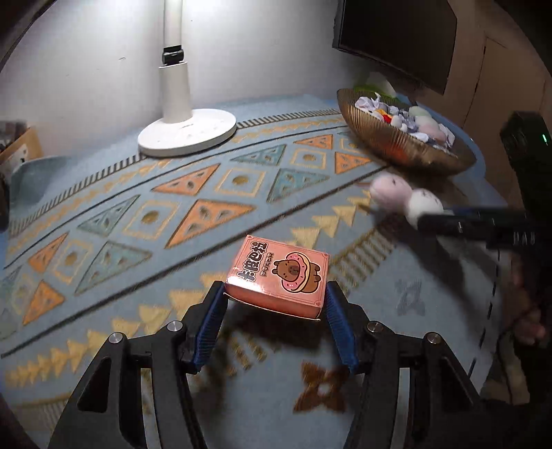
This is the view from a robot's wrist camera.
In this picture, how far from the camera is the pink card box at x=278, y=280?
0.110 m

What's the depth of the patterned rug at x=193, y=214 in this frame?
0.177 m

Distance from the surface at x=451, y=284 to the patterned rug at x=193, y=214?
0.251 m

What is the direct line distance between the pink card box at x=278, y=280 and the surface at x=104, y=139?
0.388 m

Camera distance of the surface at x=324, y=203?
0.199 m

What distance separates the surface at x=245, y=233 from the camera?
0.168 m

